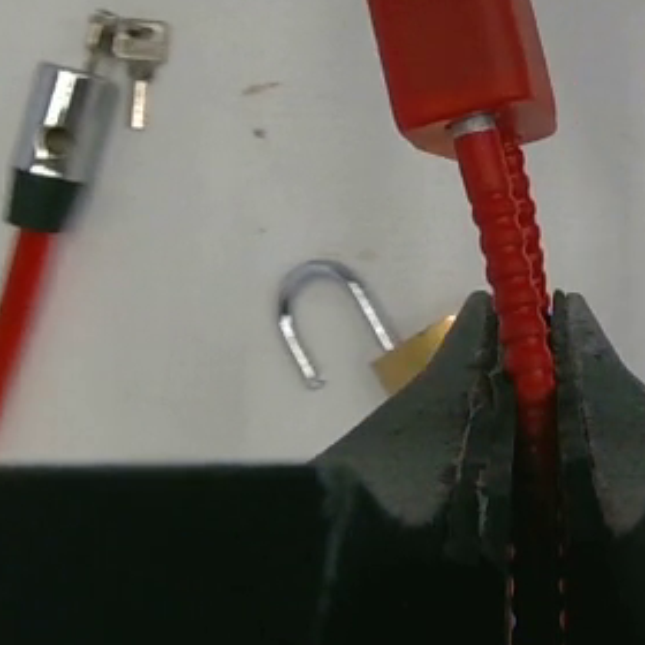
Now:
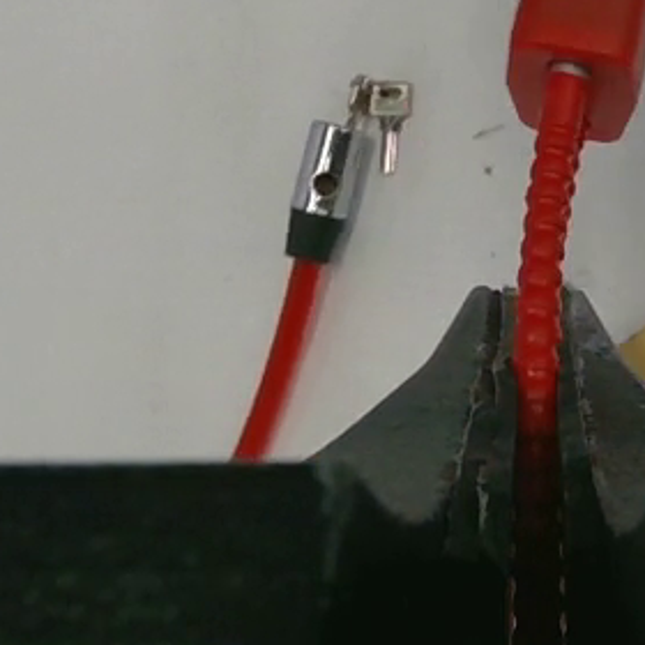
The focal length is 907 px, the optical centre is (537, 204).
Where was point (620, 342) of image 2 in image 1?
[405, 333]
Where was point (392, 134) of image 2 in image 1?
[143, 83]
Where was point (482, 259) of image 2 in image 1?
[250, 232]
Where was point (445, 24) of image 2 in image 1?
out of view
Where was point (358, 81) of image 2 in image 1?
[100, 17]
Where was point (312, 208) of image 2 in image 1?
[38, 168]
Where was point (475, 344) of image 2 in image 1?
on the gripper
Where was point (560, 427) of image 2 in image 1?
on the gripper
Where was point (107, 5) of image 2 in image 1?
out of view
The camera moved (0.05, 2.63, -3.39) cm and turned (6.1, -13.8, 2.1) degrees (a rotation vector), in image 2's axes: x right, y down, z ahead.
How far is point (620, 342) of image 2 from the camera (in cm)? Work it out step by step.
In image 1: (405, 333)
Lens distortion: small
Corrected for the turn = (405, 333) rotated by (-6.1, 13.8, -2.1) degrees = (631, 434)
Disparity in y = 434 - 342 = 92 px
Pixels from centre = 434 - 204 = 230 px
Depth = (focal length * move down - pixels from centre * move ahead) / disparity = (907 * 2.63 - 230 * (-3.39)) / 92 = (2385.41 - (-779.7)) / 92 = 3165.11 / 92 = 34.4 cm
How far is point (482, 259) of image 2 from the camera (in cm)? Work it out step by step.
In image 1: (250, 232)
Lens distortion: small
Corrected for the turn = (250, 232) rotated by (-6.1, 13.8, -2.1) degrees = (479, 333)
Disparity in y = 333 - 259 = 74 px
Pixels from centre = 333 - 204 = 129 px
Depth = (focal length * move down - pixels from centre * move ahead) / disparity = (907 * 2.63 - 129 * (-3.39)) / 74 = (2385.41 - (-437.31)) / 74 = 2822.72 / 74 = 38.1 cm
